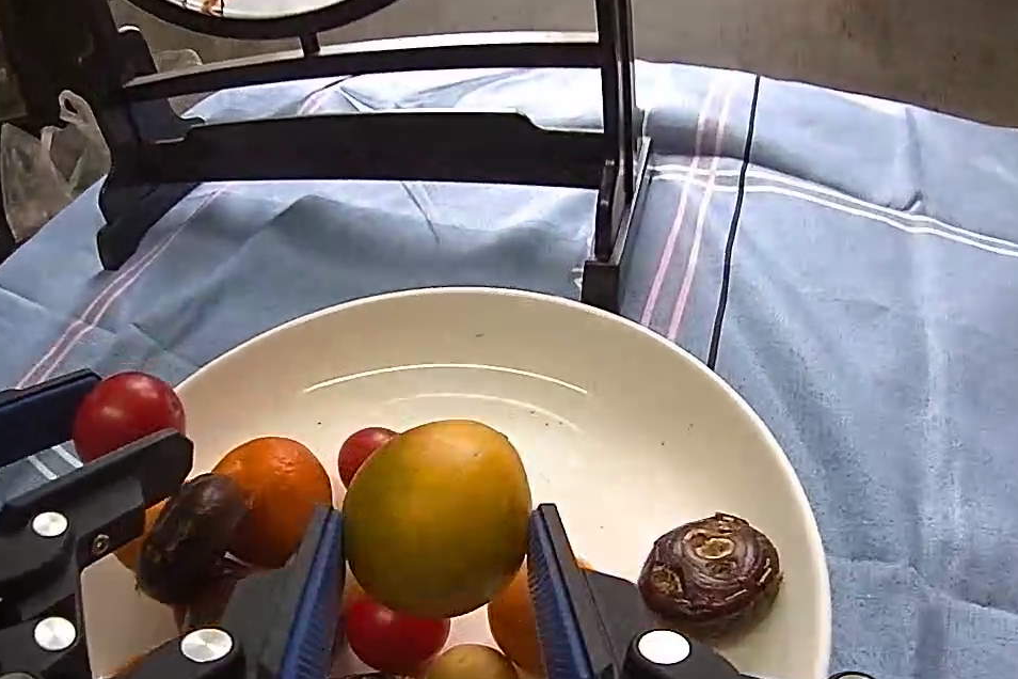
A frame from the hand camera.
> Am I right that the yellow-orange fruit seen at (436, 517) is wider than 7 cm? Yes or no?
no
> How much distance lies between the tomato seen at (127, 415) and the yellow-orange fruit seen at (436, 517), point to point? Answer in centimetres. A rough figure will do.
8
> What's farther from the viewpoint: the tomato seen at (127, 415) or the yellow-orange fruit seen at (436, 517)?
tomato
